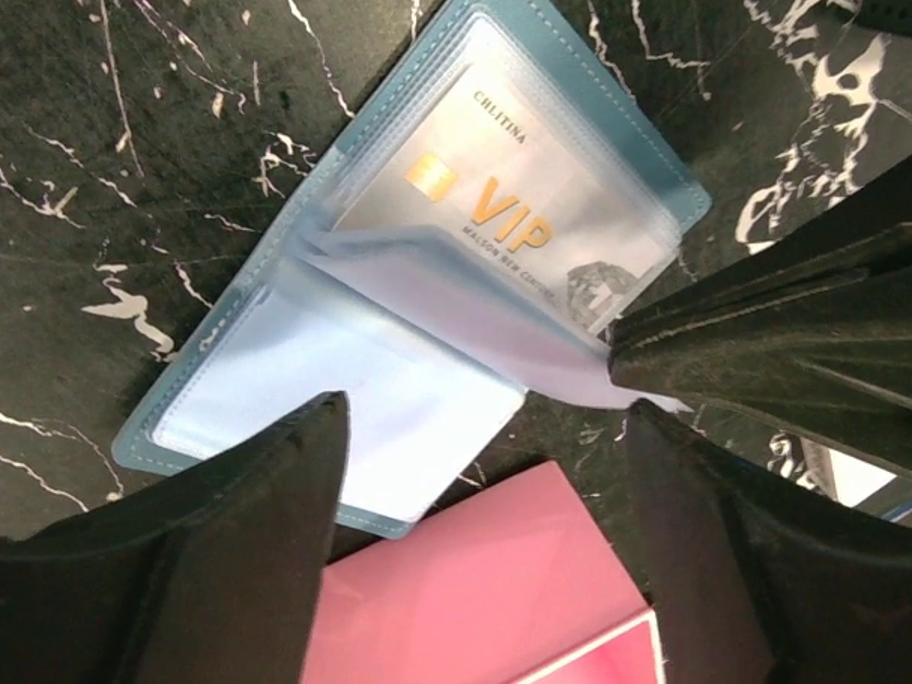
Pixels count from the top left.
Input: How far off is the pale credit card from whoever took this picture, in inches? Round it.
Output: 6 inches
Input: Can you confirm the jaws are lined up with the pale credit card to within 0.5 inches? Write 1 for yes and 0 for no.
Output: 0
